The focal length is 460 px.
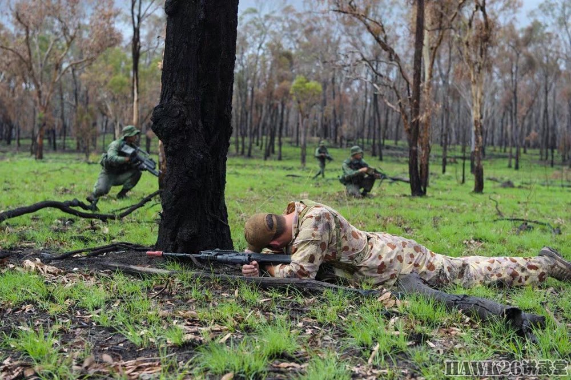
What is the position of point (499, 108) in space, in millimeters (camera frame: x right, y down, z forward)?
(26659, -10117, 57594)

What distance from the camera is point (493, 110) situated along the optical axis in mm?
52688

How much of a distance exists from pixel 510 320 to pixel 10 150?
44.9 meters

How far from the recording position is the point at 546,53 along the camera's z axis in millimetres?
41688

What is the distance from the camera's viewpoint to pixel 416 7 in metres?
14.9

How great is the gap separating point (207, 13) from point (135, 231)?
11.4 ft

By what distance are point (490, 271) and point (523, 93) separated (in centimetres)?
5350

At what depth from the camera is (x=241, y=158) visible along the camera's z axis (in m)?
36.7

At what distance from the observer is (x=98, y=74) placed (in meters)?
39.7

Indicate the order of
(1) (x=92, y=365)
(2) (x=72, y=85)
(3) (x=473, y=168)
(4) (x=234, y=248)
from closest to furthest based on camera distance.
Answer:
(1) (x=92, y=365) → (4) (x=234, y=248) → (3) (x=473, y=168) → (2) (x=72, y=85)

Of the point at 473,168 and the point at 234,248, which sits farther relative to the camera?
the point at 473,168

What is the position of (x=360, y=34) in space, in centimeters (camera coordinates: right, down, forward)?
(591, -1224, 3644)

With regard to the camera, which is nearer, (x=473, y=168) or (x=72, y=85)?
(x=473, y=168)

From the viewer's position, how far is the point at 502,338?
329 cm

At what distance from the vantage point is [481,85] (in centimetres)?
1578

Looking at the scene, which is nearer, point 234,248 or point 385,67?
point 234,248

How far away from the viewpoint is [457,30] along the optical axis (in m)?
16.5

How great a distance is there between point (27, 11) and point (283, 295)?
91.1 ft

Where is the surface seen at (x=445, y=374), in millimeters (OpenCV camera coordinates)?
(931, 1077, 2701)

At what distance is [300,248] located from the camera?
410cm

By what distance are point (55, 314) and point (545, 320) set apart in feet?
12.0

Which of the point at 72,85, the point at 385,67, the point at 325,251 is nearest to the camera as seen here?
the point at 325,251

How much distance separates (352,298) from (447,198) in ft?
35.5
